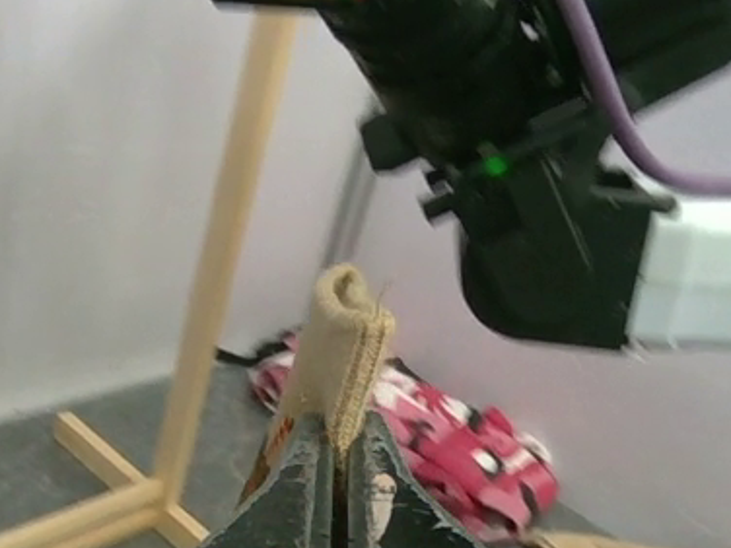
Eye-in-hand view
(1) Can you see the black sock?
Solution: Nope.
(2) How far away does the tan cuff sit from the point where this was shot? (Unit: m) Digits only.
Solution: 0.129
